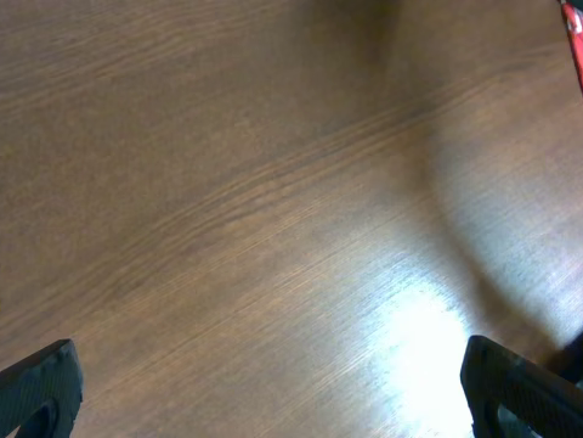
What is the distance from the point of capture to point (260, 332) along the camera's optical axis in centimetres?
35.3

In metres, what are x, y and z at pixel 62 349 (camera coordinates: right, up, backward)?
(-0.052, -0.029, -0.086)

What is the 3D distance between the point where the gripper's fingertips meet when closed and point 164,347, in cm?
26.3

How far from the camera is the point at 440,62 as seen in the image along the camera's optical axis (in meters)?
0.458

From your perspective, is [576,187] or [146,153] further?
[576,187]

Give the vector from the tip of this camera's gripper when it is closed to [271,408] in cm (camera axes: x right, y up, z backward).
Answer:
(-1.3, -13.4, -25.3)

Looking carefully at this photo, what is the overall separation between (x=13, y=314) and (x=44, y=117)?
0.160 meters

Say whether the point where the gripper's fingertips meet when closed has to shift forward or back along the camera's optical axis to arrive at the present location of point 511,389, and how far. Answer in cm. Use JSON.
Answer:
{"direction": "back", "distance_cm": 1.7}

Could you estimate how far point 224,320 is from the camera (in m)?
0.345

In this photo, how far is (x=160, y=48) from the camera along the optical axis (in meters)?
0.356

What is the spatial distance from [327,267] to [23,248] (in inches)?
10.24

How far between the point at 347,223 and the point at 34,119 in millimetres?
292

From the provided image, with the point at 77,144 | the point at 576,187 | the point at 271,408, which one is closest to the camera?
the point at 77,144

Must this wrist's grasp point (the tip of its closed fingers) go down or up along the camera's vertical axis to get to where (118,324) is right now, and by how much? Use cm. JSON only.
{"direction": "down", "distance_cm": 5.2}

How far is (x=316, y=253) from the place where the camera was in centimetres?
38.0

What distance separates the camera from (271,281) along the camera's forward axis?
36.3 cm

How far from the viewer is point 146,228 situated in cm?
33.3

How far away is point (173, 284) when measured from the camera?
0.334 meters

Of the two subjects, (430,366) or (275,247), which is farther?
(430,366)

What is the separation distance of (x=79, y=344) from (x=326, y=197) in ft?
0.824

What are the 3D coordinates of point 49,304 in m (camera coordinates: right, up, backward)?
(-0.192, -0.068, -0.302)

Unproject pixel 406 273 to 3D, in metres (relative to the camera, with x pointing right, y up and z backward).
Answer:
(0.117, -0.056, -0.410)

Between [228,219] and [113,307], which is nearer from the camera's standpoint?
[113,307]

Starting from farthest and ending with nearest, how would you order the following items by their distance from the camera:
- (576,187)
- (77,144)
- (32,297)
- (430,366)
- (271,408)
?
1. (576,187)
2. (430,366)
3. (271,408)
4. (77,144)
5. (32,297)

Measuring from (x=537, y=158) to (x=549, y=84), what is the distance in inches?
4.09

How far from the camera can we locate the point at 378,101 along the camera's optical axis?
0.424 m

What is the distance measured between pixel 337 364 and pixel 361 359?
2.6 cm
